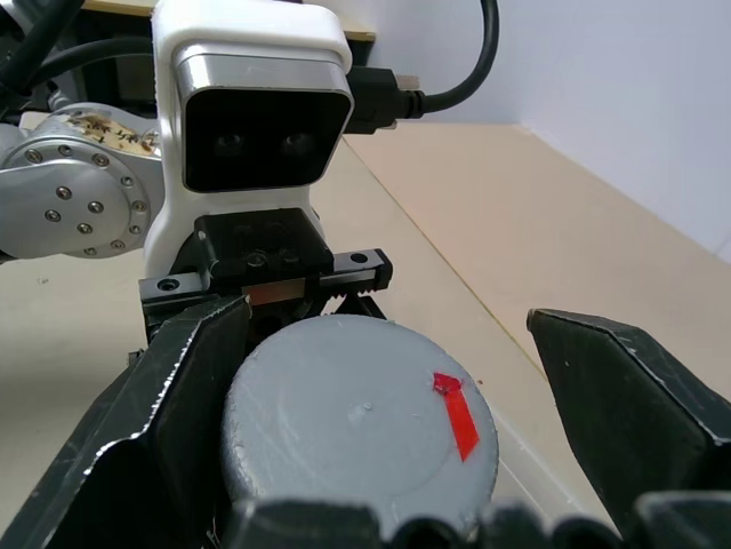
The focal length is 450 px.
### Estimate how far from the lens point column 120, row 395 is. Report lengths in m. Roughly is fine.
0.06 metres

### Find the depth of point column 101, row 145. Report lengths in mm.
171 millimetres

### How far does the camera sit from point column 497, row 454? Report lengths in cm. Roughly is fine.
8 centimetres

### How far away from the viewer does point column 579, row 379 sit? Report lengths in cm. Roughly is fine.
8 centimetres

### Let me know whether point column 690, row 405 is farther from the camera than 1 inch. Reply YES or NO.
YES

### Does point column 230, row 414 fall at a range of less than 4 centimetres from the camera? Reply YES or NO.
NO

